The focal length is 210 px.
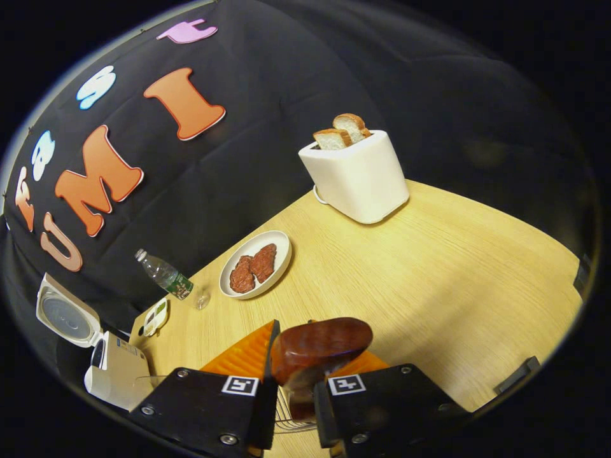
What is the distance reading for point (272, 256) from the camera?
1.450 ft

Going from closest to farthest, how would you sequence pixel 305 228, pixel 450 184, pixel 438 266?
pixel 438 266
pixel 305 228
pixel 450 184

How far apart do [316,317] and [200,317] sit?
32.2 cm

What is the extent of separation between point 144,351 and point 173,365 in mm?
249

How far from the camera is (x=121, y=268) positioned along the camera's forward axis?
21.52 inches

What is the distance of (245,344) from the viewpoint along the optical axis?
10.1 cm

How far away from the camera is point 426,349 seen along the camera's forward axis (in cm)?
15.5

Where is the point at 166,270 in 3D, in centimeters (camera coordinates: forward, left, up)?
(37.9, 31.6, -10.6)

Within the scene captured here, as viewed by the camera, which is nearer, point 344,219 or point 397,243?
point 397,243

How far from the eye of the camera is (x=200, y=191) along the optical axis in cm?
55.7

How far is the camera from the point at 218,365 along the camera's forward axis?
76 millimetres

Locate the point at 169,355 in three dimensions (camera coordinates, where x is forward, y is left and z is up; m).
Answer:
(0.334, 0.339, -0.366)

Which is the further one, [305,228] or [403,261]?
[305,228]

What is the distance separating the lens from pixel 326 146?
1.117 ft

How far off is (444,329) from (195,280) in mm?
677

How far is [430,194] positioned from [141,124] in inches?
30.86

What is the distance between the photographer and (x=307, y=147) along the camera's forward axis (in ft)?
1.35

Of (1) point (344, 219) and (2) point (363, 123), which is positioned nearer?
(2) point (363, 123)

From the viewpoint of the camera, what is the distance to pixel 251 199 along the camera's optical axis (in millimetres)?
627

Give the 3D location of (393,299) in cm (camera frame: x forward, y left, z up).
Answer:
(23.5, -11.6, -10.3)

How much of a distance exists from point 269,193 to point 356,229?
354 millimetres

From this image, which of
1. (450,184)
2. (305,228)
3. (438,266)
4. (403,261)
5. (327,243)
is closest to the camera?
(438,266)

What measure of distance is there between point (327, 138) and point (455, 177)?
51.3 centimetres
